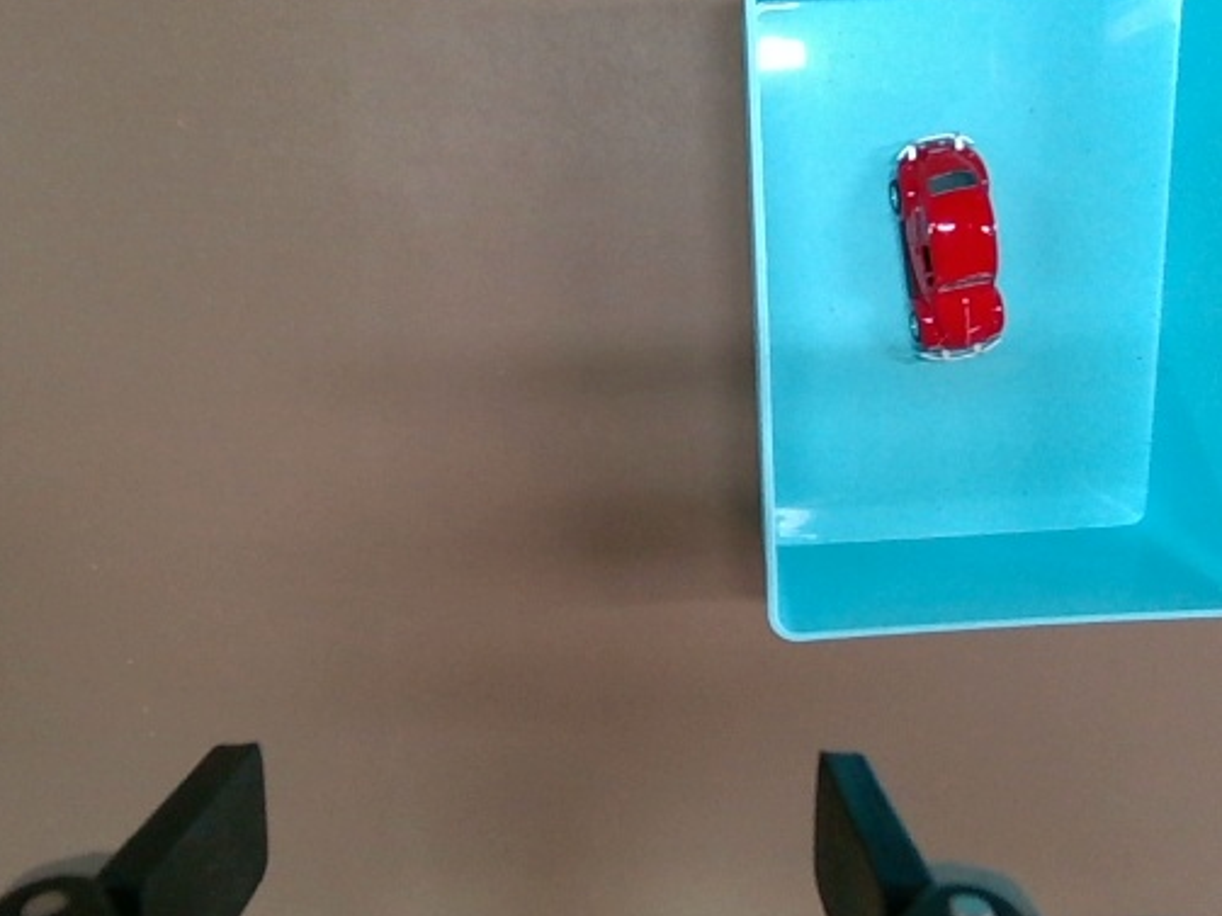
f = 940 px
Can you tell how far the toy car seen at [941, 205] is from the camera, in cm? 46.9 centimeters
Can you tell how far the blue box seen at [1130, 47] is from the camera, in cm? 47.9 centimeters
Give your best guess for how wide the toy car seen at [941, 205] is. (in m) 0.044 meters
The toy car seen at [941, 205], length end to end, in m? 0.113 meters
